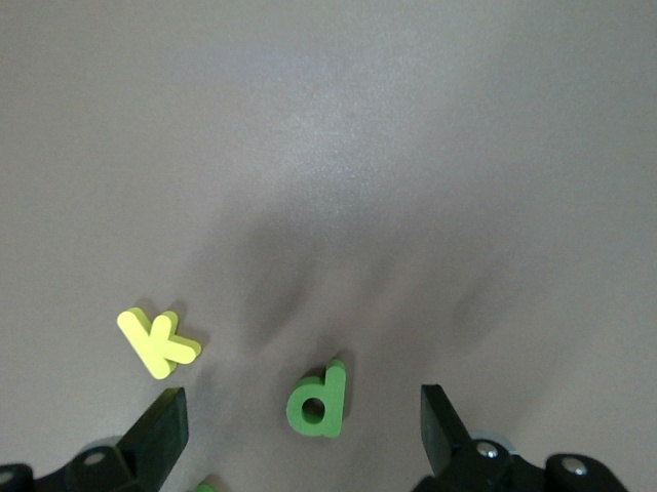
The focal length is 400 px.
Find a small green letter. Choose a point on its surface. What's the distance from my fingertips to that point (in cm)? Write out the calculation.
Where the fingertips would meet: pixel (304, 392), depth ≈ 16.4 cm
Small green letter: pixel (324, 420), depth ≈ 16.9 cm
Forward = object depth − fingertip depth = 16.9 − 16.4 = 0.5 cm
Right of the fingertips ≈ 0.8 cm
Down from the fingertips ≈ 1.4 cm
Straight-line distance = √(forward² + right² + down²) = √(0.5² + 0.8² + 1.4²) = 1.7 cm
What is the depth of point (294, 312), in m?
0.173
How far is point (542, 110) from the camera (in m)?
0.163
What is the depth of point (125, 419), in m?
0.179
